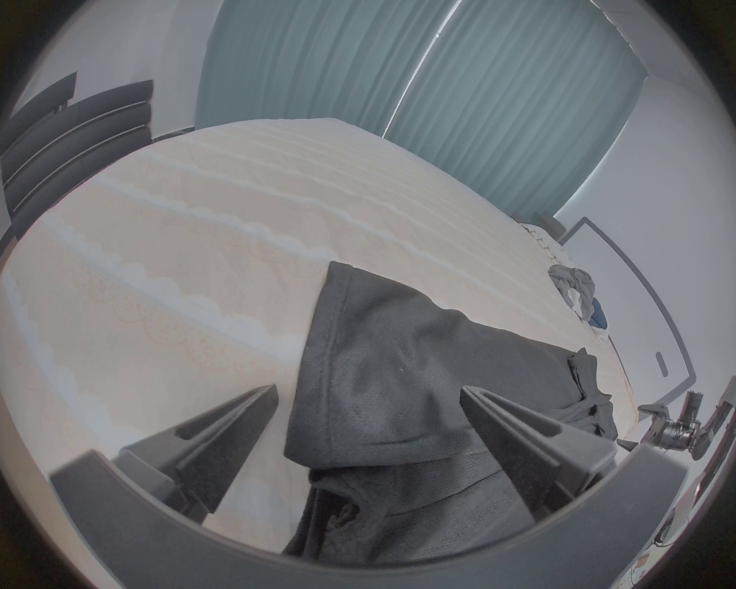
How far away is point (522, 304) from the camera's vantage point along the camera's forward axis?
28.4 cm

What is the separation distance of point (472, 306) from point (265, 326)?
20.4 centimetres

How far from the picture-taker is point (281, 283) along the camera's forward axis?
4.91 inches

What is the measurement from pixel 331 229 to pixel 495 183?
5.748 ft

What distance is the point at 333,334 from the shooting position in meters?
0.104

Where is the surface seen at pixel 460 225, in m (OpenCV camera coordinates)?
(0.201, -0.148, 0.386)

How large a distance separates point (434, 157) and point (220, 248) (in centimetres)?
157.5

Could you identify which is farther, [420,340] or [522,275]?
[522,275]

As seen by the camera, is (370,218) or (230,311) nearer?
(230,311)

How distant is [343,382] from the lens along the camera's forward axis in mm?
93

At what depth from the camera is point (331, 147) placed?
40.0cm

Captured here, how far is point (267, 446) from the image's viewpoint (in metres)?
0.068

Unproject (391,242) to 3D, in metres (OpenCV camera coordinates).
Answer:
(0.028, -0.059, 0.216)

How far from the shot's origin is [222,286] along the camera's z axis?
10.4 centimetres

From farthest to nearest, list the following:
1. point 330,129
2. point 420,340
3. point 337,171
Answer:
point 330,129 → point 337,171 → point 420,340

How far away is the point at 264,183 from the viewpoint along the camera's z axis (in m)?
0.196

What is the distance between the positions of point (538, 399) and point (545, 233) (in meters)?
1.557

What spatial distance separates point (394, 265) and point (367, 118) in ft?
4.797

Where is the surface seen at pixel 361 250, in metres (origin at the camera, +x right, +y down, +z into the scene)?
(-0.005, -0.041, 0.182)

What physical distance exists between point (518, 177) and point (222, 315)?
78.00 inches

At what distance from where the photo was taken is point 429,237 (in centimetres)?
27.0

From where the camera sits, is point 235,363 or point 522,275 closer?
point 235,363

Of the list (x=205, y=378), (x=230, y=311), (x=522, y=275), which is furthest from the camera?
(x=522, y=275)
